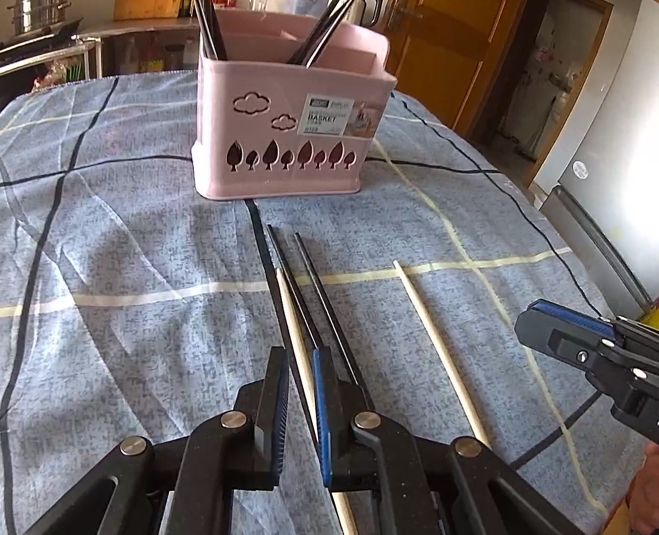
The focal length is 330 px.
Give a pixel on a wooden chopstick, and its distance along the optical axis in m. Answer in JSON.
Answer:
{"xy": [290, 315], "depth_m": 0.184}

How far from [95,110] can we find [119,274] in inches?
11.71

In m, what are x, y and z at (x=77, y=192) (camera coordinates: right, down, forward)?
(-0.202, -0.062, 0.202)

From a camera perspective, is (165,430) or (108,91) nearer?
(165,430)

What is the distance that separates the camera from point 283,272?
204 mm

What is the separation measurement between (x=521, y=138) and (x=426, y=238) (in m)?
3.899

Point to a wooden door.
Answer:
(457, 7)

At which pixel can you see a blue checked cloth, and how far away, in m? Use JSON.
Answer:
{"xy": [96, 246], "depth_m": 0.175}

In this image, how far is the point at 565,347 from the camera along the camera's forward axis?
0.116m

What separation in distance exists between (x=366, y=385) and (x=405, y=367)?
3.1 cm

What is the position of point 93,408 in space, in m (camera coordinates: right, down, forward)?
(-0.112, 0.068, 0.115)

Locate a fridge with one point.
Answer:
[643, 166]

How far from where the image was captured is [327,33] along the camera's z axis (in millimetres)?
199

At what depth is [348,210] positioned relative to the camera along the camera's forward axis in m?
0.266

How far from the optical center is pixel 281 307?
0.188 metres

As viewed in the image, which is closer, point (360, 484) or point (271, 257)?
point (360, 484)

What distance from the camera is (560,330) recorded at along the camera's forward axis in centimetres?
12.2

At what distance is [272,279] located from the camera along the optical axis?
20.0 cm

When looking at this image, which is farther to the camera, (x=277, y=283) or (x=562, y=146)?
(x=562, y=146)

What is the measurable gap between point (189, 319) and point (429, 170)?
0.315m

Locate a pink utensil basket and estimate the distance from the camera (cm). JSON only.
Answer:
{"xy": [287, 129], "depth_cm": 22.4}

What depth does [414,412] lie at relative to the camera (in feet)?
0.537

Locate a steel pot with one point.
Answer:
(43, 9)
